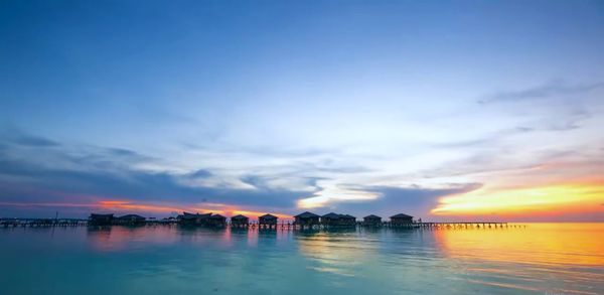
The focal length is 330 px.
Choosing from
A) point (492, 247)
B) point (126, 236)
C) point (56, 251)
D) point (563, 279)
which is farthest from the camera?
point (126, 236)

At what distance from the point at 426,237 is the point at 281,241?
97.7 ft

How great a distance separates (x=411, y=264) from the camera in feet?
82.9

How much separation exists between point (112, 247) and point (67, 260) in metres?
9.39

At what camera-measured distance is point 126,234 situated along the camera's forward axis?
5647 cm

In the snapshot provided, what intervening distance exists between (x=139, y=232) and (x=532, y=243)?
67.6m

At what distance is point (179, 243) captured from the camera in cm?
4172

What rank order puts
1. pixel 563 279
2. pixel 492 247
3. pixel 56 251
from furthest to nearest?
pixel 492 247, pixel 56 251, pixel 563 279

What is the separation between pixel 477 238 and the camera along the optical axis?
61562 millimetres

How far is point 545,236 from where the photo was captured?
68.3 m

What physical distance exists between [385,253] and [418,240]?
79.4 ft

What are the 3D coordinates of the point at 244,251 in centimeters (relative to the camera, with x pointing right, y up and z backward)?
(-590, -1056, -3344)

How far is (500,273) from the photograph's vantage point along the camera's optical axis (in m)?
21.3

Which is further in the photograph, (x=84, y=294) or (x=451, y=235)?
(x=451, y=235)

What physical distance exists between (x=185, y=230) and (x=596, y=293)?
74.7 m

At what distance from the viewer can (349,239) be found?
171 ft

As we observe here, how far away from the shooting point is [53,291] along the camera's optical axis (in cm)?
1648

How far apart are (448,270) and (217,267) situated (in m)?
16.0

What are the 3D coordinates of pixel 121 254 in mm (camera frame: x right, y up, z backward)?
(-16236, -9588, -29500)

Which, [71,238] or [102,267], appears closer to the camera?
[102,267]

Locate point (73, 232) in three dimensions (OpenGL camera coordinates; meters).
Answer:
(-43.77, -16.23, -63.03)

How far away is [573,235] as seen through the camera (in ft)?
237
